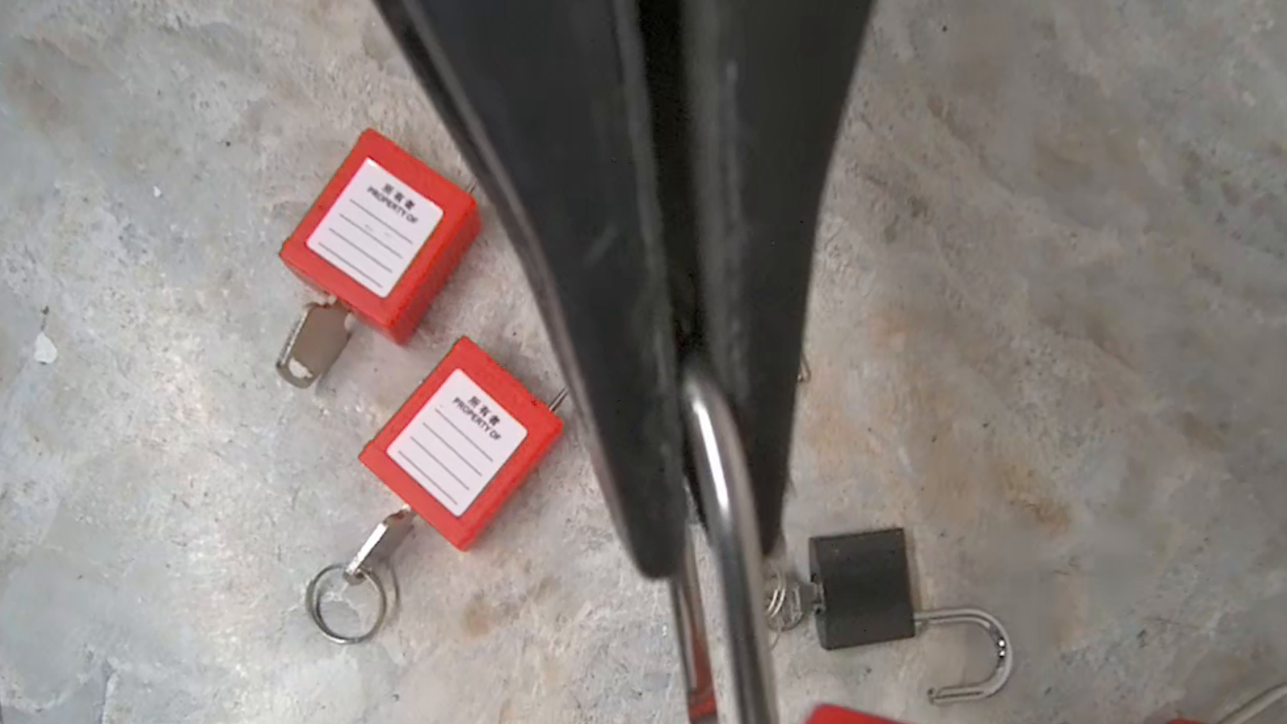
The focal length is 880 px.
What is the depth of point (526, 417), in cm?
25.6
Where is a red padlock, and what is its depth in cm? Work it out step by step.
Location: (467, 434)
Endpoints: (409, 506), (516, 382)
Apparent size = sqrt((516 - 409)^2 + (506 - 382)^2) = 164 px
Actual size ≈ 4.4 cm
Depth = focal length * actual size / apparent size = 880 * 4.4 / 164 = 23.6 cm
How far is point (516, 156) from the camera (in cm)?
6.1
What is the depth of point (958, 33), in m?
0.31
